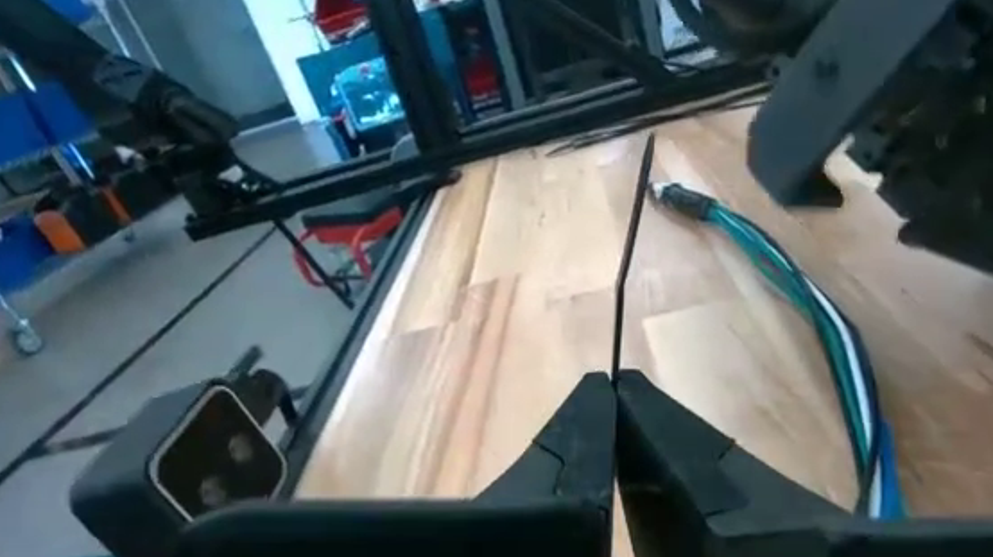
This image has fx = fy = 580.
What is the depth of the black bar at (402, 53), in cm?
50.1
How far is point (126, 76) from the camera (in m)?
0.511
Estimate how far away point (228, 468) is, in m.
0.180
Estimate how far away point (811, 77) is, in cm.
12.2
